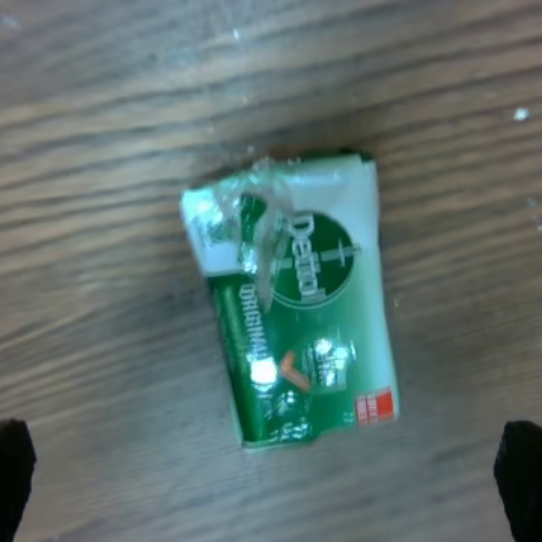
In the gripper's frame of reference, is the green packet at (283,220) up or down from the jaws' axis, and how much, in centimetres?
Up 3 centimetres.
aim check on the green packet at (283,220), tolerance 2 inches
Yes.
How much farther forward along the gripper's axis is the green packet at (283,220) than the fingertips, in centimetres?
6 centimetres.
